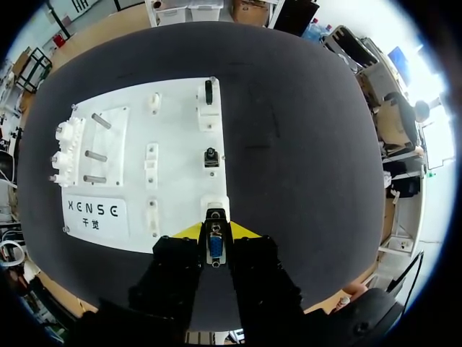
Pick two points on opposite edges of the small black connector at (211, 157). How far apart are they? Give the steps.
True span ≈ 2.2 cm
Edge pixels: (211, 147), (211, 167)
Apparent span = 167 − 147 = 20 px
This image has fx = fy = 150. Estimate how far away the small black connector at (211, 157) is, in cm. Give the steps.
Depth = focal length × true span ÷ apparent span = 150 × 2.2 ÷ 20 = 16.5 cm
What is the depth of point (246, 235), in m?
0.086
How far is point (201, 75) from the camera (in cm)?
21.6
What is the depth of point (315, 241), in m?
0.202
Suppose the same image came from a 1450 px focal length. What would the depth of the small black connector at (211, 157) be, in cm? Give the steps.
Depth = focal length × true span ÷ apparent span = 1450 × 2.2 ÷ 20 = 159.5 cm
